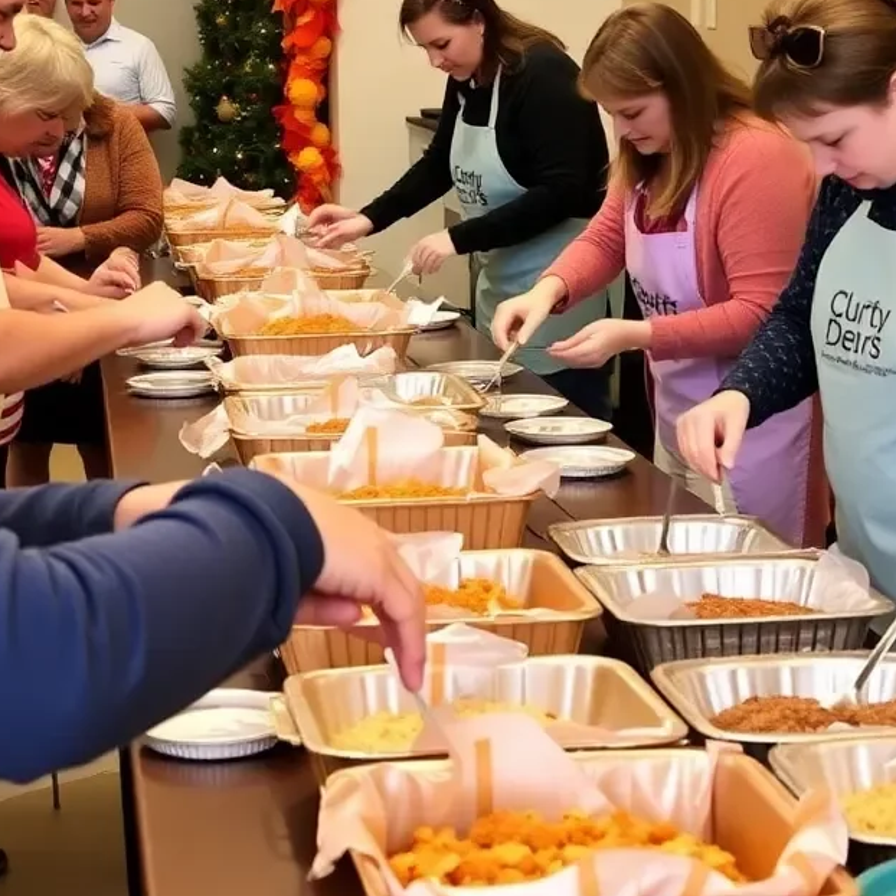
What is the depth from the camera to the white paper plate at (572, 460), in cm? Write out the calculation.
Edge pixels: (525, 457), (635, 453)
Actual size across the line of sight ~ 16.2 cm
Apparent size = sqrt((635 - 525)**2 + (457 - 453)**2) = 110 px
Focal length ~ 1800 px
Distance from the camera = focal length * actual size / apparent size = 1800 * 16.2 / 110 = 265.1 cm
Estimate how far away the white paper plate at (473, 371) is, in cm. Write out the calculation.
Edge pixels: (425, 367), (522, 367)
Actual size across the line of sight ~ 17.9 cm
Apparent size = 522 - 425 = 97 px
Distance from the camera = focal length * actual size / apparent size = 1800 * 17.9 / 97 = 332.2 cm
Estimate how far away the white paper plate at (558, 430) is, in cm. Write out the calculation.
Edge pixels: (505, 430), (612, 426)
Actual size across the line of sight ~ 16.8 cm
Apparent size = sqrt((612 - 505)**2 + (430 - 426)**2) = 107 px
Distance from the camera = focal length * actual size / apparent size = 1800 * 16.8 / 107 = 282.6 cm
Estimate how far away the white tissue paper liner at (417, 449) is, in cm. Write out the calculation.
Edge pixels: (328, 466), (557, 466)
Actual size across the line of sight ~ 28.5 cm
Apparent size = 557 - 328 = 229 px
Distance from the camera = focal length * actual size / apparent size = 1800 * 28.5 / 229 = 224.0 cm
